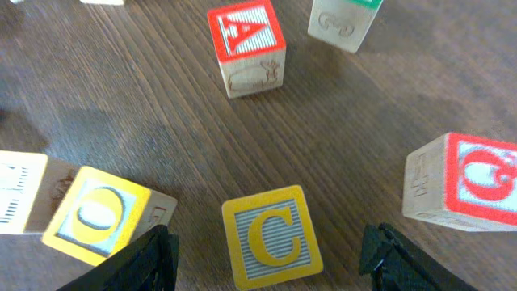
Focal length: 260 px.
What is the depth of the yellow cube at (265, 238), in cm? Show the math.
Actual size ≈ 2.9 cm
Edge pixels: (228, 247), (312, 228)
Size in the image = √((312 − 228)² + (247 − 228)²) = 86 px
Depth = focal length × actual size / size in the image = 260 × 2.9 / 86 = 8.8 cm
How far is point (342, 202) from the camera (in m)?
0.12
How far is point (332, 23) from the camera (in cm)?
13.5
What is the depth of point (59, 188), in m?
0.11
